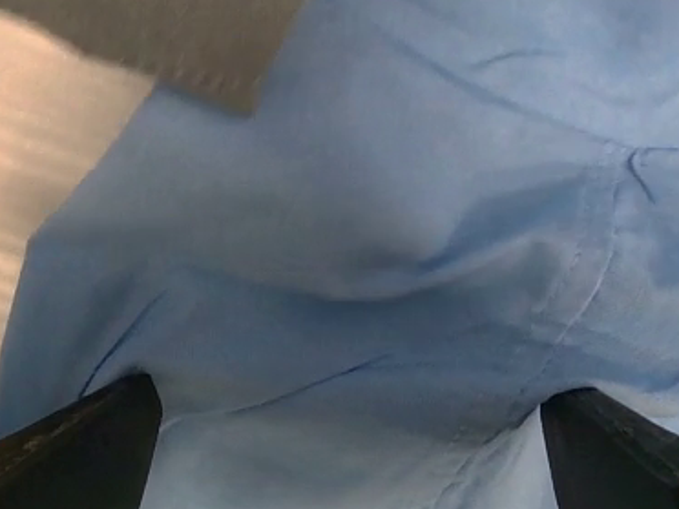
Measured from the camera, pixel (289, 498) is 16 cm away.
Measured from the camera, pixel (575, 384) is 16 cm away.
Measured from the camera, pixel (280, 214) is 14 cm away.
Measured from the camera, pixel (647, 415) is 16 cm away.
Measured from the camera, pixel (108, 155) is 14 cm away.
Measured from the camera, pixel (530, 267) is 15 cm away.
